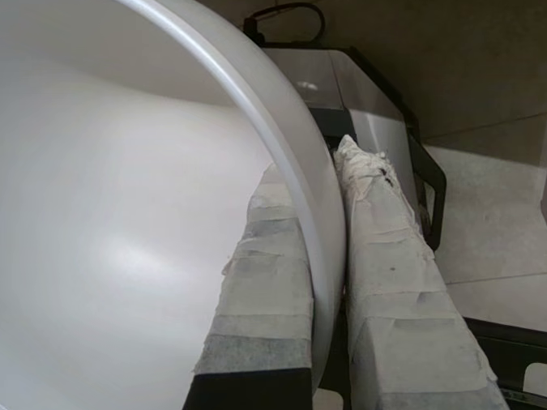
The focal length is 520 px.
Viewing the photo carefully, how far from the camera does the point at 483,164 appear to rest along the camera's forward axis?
3.483ft

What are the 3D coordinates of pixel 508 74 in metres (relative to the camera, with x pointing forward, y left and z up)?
(0.999, -0.456, 0.254)

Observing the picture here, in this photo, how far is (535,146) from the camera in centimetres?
101.9

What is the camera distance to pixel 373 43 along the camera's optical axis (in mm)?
1063

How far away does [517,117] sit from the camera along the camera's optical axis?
1.014 m

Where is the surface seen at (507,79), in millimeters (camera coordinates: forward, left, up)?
(1002, -456, 245)

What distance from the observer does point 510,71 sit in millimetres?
996

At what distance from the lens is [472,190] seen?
1084 millimetres

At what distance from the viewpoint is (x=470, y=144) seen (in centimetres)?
105.9

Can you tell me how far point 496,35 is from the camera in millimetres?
986

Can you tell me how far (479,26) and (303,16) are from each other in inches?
13.83

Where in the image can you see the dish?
(67, 185)
